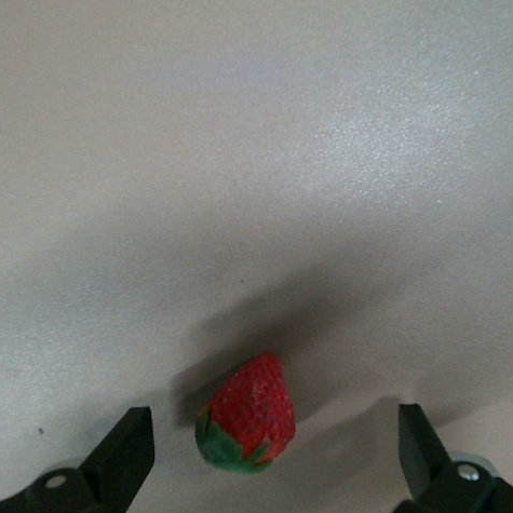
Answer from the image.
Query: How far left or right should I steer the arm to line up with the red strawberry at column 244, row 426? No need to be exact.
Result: I need to move sideways to line up with the red strawberry at column 244, row 426, and the move is 8 mm to the left.
